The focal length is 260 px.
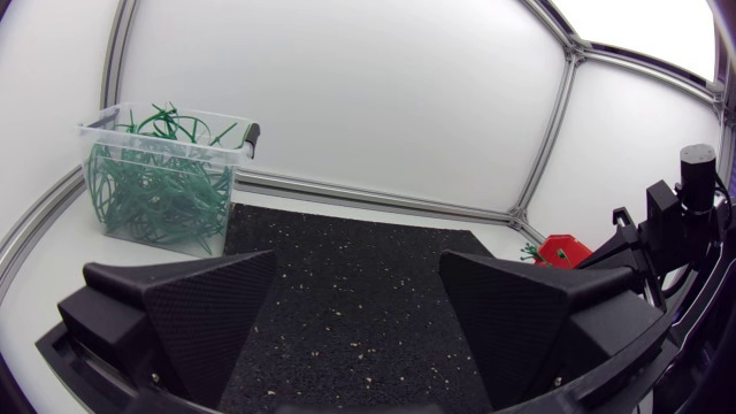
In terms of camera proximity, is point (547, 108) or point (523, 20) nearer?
point (523, 20)

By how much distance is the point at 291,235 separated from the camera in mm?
436

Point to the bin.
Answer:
(115, 127)

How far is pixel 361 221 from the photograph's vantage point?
562mm

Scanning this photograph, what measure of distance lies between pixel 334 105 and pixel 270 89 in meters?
0.15

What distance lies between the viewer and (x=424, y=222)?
69.1cm

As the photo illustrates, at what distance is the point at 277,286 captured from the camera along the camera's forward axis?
0.32m

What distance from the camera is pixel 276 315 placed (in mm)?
272

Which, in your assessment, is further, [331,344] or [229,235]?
[229,235]

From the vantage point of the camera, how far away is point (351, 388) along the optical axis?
0.690 feet

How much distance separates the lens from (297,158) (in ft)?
1.97

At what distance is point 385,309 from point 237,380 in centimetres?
22.1

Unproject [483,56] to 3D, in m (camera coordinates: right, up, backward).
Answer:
(0.356, 0.367, -0.606)

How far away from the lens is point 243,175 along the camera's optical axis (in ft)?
1.75

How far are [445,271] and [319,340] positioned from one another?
0.751 feet

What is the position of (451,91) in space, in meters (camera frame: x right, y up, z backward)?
(0.251, 0.255, -0.630)

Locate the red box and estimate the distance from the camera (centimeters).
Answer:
(565, 248), 58.5 centimeters

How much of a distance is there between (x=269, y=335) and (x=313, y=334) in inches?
2.02

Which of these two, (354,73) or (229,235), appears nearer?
(229,235)
